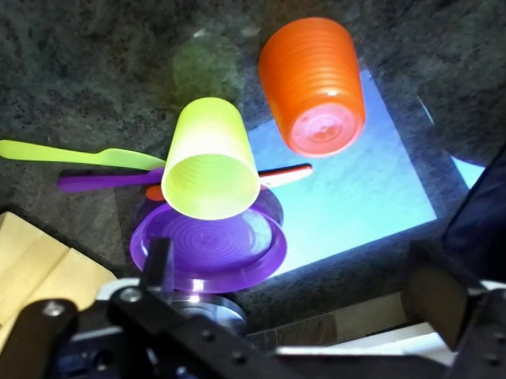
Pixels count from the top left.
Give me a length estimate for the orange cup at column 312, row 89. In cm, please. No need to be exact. 10
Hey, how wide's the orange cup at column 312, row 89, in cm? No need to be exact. 7
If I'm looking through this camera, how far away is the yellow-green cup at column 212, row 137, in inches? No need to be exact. 13
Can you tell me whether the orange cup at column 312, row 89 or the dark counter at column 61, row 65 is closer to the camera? orange cup
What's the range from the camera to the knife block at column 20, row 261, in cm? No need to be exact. 47
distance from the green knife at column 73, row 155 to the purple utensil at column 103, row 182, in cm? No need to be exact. 4
